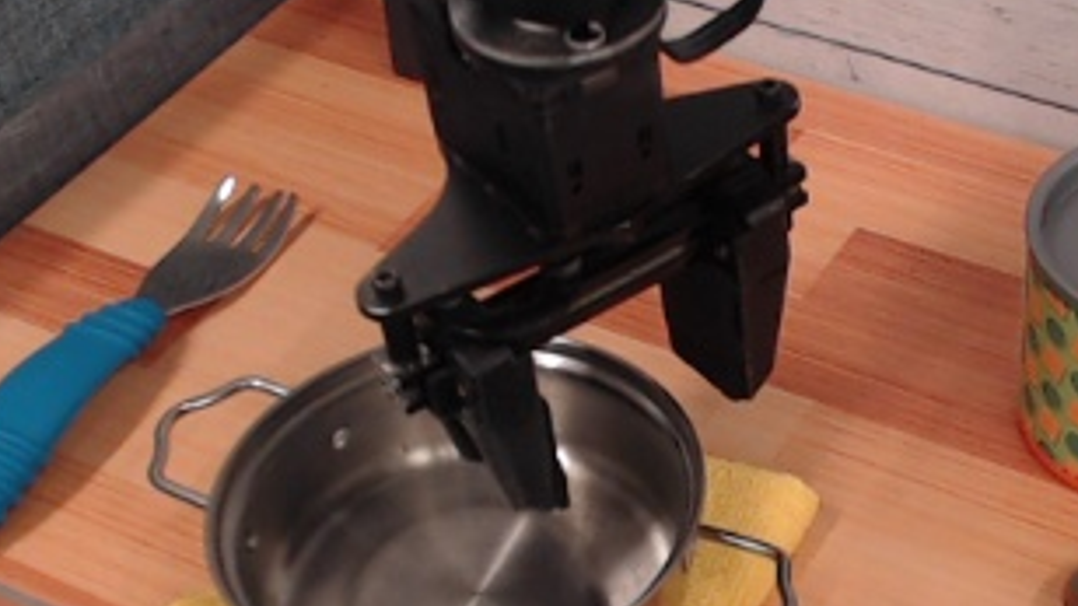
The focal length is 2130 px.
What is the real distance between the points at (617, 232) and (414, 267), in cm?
4.0
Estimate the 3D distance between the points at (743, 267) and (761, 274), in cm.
0.6
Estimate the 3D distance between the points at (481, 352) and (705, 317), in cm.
7.1
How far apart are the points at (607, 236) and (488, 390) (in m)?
0.04
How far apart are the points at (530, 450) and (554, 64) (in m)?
0.09
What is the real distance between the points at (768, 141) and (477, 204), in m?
0.07
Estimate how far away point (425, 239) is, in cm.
41.3
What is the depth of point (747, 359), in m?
0.47
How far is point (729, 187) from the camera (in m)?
0.44
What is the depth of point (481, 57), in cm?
38.5
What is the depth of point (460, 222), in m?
0.42
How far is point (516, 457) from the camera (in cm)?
43.2
